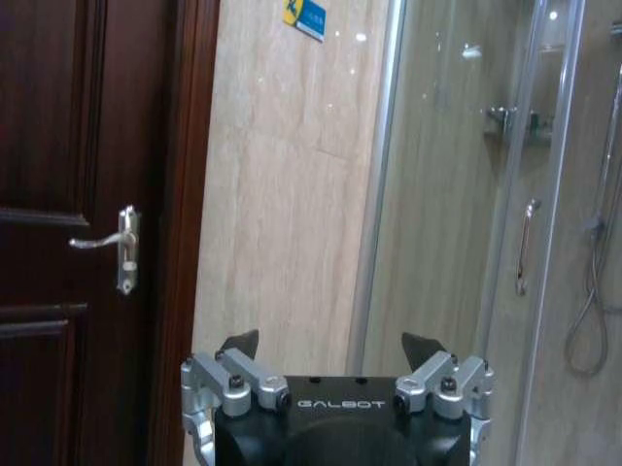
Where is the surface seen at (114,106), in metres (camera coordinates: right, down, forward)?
(-0.426, -0.202, 0.671)

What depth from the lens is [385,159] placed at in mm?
956

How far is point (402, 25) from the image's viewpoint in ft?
3.115

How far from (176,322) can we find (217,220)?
7.35 inches

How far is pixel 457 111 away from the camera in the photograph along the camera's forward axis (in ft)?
2.627

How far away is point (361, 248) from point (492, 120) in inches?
17.04

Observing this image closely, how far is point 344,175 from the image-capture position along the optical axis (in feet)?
3.036

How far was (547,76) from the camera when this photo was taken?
26.29 inches

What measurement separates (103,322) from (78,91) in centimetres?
36.9

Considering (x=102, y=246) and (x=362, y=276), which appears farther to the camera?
(x=362, y=276)

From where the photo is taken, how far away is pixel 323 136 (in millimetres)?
869

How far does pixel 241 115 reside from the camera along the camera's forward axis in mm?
734

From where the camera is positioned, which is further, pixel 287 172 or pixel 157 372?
pixel 287 172

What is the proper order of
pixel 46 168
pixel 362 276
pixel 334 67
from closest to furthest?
pixel 46 168, pixel 334 67, pixel 362 276

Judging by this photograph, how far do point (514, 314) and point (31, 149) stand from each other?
101.6cm

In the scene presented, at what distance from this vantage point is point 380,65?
96.9 cm

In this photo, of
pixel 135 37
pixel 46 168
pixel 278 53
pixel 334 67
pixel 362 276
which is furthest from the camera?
pixel 362 276

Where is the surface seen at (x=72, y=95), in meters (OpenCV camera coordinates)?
(-0.486, -0.206, 0.633)

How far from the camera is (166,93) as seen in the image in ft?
2.294

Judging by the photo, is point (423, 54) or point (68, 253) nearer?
point (68, 253)

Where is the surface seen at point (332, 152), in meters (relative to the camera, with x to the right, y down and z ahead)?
(0.051, -0.170, 0.894)

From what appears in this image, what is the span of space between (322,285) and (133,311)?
47.8 cm

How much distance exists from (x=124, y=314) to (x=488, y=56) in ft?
3.162
